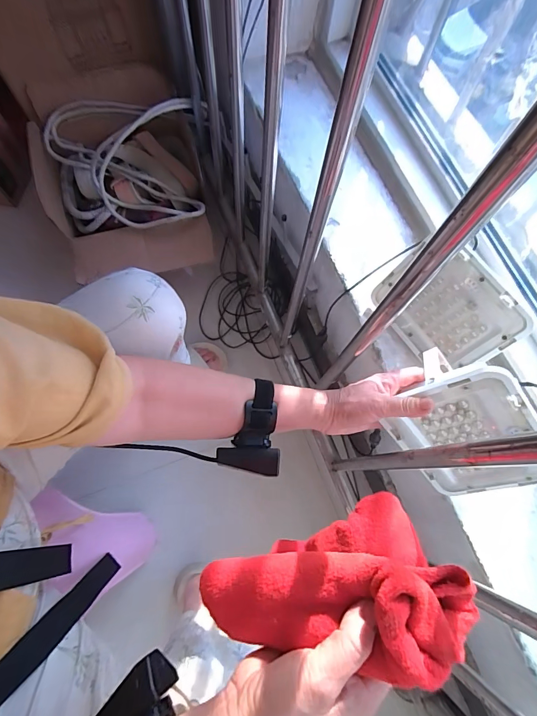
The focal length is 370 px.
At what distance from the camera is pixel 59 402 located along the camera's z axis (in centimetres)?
26.3

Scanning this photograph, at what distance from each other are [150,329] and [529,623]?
40.2cm

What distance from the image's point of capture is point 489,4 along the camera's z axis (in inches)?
18.87

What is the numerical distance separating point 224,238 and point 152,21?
1.428 ft

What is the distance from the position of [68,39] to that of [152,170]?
0.873 ft

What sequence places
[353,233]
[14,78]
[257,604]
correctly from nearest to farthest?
[257,604], [353,233], [14,78]

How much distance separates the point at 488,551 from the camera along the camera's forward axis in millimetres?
486

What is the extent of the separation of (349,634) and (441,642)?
5.5cm

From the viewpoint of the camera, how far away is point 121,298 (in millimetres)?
387

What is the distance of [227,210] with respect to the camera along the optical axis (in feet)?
2.893

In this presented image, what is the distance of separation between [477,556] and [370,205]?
0.554 m

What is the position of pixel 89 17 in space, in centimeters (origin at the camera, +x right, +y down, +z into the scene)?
(-33.6, -63.7, 69.9)

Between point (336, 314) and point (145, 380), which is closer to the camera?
point (145, 380)

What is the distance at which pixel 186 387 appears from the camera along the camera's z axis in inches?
14.63

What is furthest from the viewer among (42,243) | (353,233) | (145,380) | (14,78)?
(42,243)

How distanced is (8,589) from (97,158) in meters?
0.795

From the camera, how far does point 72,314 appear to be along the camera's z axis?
30.6cm

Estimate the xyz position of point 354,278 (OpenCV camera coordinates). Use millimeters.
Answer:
(137, -127, 597)

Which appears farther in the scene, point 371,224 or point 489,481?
point 371,224

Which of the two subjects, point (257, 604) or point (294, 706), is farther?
point (257, 604)

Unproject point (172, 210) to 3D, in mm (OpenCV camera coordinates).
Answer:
(-203, -310, 786)

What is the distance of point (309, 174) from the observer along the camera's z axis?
0.647 m

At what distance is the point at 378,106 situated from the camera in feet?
2.141
